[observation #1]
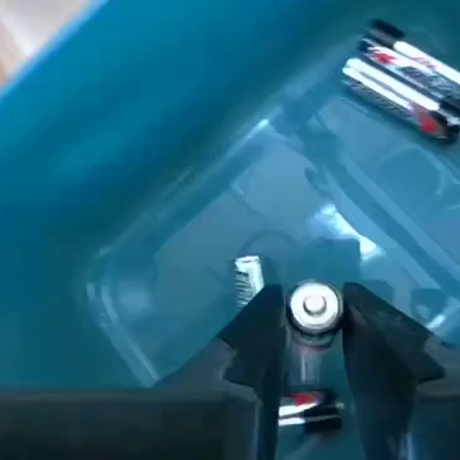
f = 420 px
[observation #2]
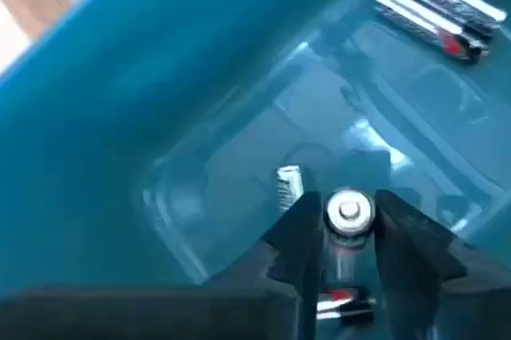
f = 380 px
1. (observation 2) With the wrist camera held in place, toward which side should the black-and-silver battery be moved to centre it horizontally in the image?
left
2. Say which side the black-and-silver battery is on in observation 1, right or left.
right
